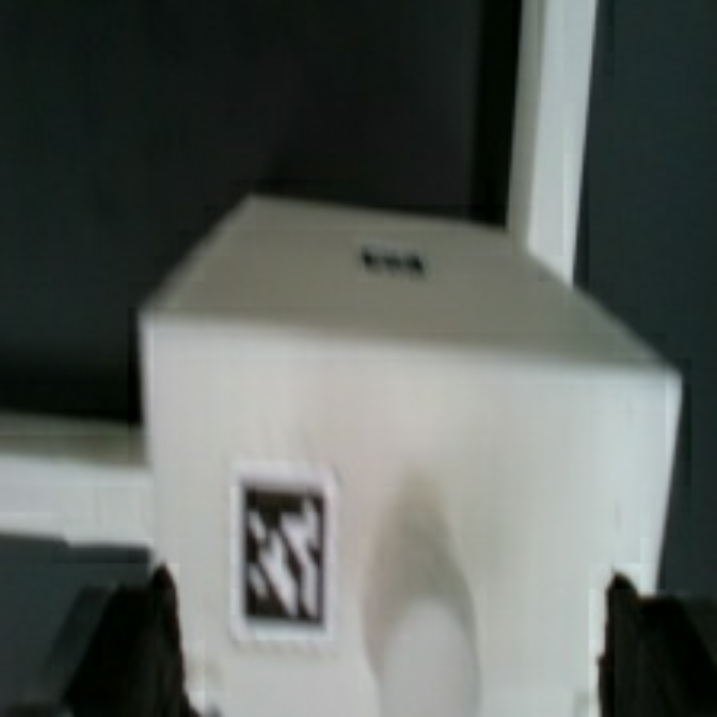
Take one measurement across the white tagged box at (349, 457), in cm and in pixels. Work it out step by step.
Real size: about 11.7 cm
Edge pixels: (148, 457), (673, 457)
Size in the image = 673 - 148 = 525 px
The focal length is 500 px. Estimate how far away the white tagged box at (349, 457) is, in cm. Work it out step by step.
Depth = focal length * real size / size in the image = 500 * 11.7 / 525 = 11.1 cm
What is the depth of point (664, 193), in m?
0.24
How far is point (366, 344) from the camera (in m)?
0.11
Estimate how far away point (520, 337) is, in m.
0.12
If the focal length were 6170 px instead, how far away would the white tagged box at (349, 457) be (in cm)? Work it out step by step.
Depth = focal length * real size / size in the image = 6170 * 11.7 / 525 = 137.5 cm
